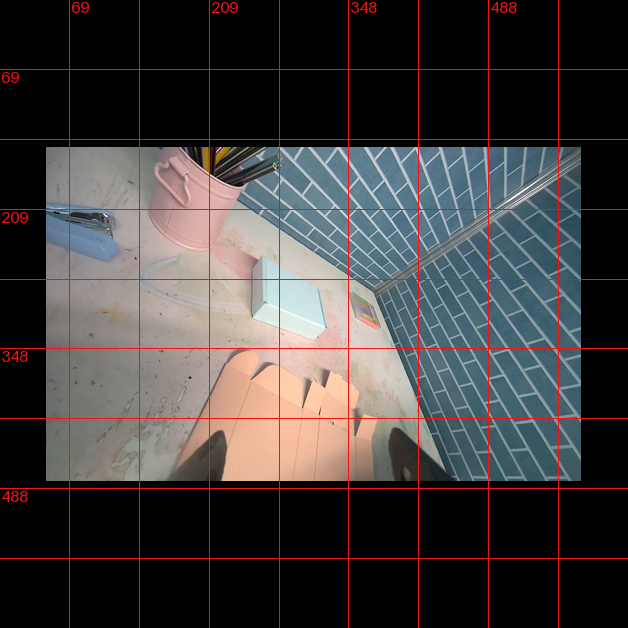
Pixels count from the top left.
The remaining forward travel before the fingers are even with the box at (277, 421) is 130 millimeters.
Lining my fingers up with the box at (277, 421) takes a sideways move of 39 millimeters left.
